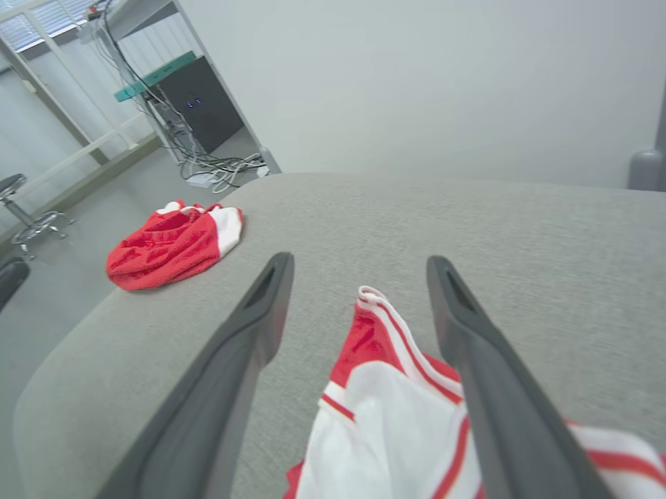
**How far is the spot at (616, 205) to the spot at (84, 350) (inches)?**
My estimate is 22.8 in.

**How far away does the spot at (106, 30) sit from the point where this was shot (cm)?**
Roughly 169.1 cm.

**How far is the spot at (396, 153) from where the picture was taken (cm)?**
About 75.9 cm from the camera.

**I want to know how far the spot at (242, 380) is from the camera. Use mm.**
Estimated at 72 mm.

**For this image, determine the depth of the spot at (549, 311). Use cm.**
About 21.0 cm.

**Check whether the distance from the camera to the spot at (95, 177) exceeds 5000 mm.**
No

